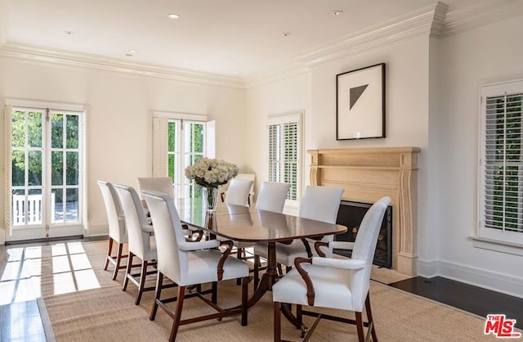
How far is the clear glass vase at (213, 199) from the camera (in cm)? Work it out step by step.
Edge pixels: (213, 187), (213, 212)
Actual size ≈ 23.3 cm
Size in the image = 212 - 187 = 25 px
Focal length ≈ 400 px
Distance = focal length · actual size / size in the image = 400 · 23.3 / 25 = 372.8 cm
